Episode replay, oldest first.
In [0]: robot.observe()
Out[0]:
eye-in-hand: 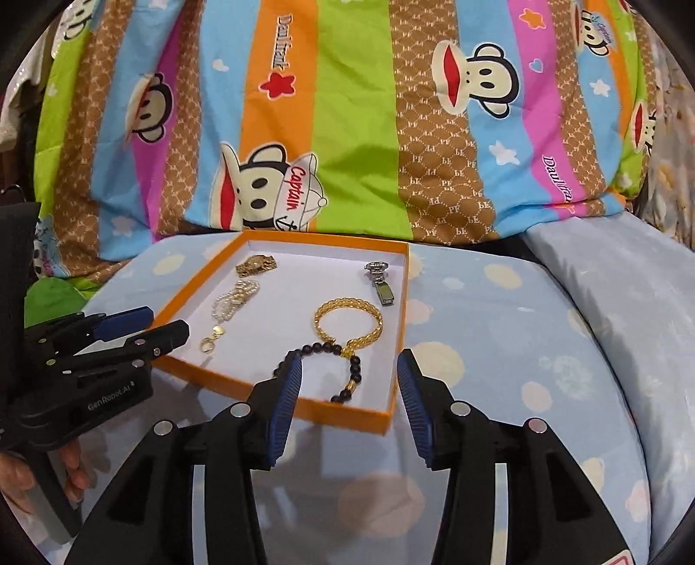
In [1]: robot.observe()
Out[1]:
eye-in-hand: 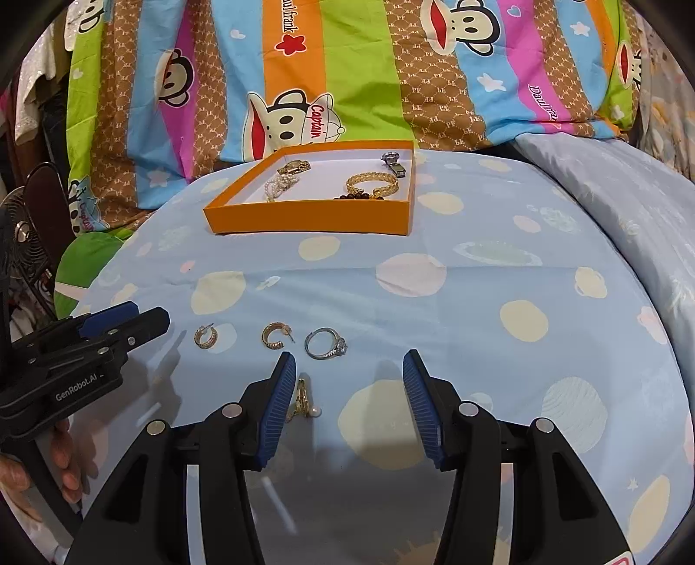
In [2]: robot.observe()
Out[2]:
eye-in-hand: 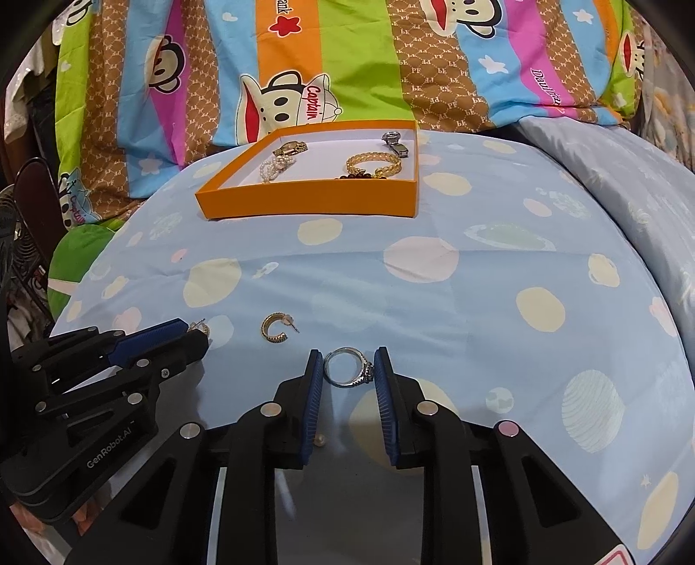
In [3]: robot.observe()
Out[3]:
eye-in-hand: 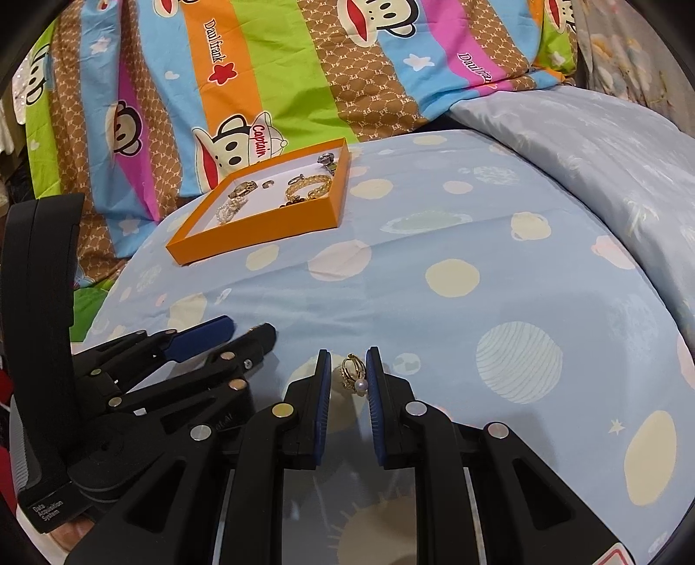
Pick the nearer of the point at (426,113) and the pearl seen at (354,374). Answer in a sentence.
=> Comparing the point at (426,113) and the pearl seen at (354,374), the smaller distance from the camera belongs to the pearl seen at (354,374).
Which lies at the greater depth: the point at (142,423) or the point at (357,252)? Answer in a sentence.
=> Between the point at (142,423) and the point at (357,252), the one lying at greater depth is the point at (357,252).
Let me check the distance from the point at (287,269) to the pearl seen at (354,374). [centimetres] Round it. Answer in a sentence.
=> A straight line from the point at (287,269) to the pearl seen at (354,374) would be 12cm long.
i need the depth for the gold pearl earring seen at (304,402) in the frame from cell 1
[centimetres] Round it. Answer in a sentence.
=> Measured from the camera, the gold pearl earring seen at (304,402) in the frame from cell 1 is 13cm away.
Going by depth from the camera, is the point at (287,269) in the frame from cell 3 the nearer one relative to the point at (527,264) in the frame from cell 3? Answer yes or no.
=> no
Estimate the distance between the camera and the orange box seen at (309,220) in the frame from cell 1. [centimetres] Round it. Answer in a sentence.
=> The photo places the orange box seen at (309,220) in the frame from cell 1 at a depth of 23cm.
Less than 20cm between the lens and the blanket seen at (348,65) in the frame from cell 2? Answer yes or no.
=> no
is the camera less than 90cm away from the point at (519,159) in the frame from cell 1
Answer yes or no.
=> yes
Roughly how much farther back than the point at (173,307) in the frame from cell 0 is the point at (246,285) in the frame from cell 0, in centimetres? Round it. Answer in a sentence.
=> The range offset of the point at (246,285) in the frame from cell 0 beyond the point at (173,307) in the frame from cell 0 is 6cm.
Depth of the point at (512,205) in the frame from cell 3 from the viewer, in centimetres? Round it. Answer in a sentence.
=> The photo places the point at (512,205) in the frame from cell 3 at a depth of 20cm.
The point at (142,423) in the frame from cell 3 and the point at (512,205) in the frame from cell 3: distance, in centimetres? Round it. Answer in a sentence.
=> Measured point to point, the point at (142,423) in the frame from cell 3 and the point at (512,205) in the frame from cell 3 are 28cm apart.
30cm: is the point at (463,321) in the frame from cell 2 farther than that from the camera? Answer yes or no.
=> no
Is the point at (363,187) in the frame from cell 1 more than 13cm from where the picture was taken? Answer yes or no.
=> yes
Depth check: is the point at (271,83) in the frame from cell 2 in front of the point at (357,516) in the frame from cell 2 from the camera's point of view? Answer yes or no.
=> no
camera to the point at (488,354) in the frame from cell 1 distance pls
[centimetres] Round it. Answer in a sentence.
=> The depth of the point at (488,354) in the frame from cell 1 is 13cm.
